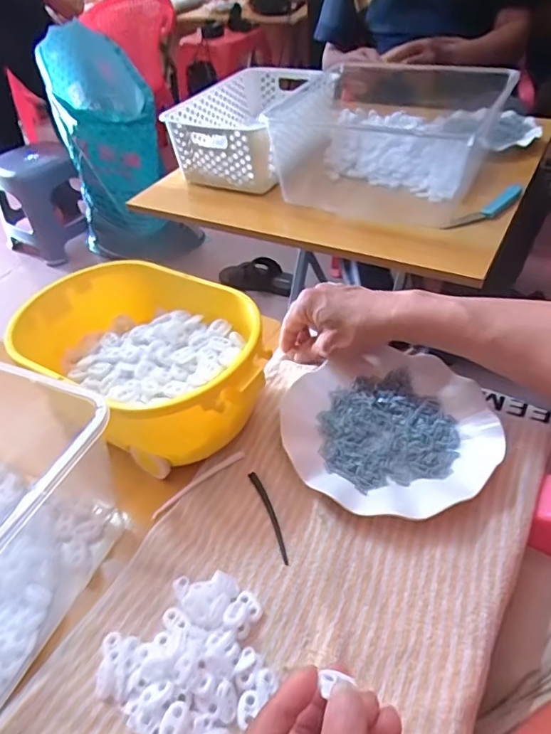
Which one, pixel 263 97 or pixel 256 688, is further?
pixel 263 97

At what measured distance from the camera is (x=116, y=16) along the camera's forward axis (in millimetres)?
1774

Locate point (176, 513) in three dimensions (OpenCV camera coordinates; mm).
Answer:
(-83, 123, 425)

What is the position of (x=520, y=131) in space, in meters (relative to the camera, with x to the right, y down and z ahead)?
(0.455, -0.439, 0.942)

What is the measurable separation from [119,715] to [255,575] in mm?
121

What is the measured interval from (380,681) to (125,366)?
1.099 ft

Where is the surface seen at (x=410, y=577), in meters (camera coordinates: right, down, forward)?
(0.098, 0.154, 0.370)

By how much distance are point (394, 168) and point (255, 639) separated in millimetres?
739

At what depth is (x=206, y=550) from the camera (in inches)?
15.49

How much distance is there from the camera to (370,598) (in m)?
0.362

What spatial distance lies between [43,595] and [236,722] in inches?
6.53

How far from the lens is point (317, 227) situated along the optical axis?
751 millimetres

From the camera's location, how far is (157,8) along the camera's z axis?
1798mm

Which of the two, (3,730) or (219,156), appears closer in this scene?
(3,730)

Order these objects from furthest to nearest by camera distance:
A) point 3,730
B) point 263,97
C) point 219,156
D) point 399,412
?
point 263,97
point 219,156
point 399,412
point 3,730

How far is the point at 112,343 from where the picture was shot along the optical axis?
20.63 inches

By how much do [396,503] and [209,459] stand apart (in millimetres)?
167

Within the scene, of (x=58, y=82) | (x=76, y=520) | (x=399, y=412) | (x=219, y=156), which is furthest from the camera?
(x=58, y=82)

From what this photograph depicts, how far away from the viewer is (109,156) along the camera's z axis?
1.275 meters

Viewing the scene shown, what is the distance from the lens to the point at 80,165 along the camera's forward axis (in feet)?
4.506

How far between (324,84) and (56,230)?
1.120 metres

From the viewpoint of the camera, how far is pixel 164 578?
0.388 metres

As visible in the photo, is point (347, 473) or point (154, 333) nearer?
point (347, 473)
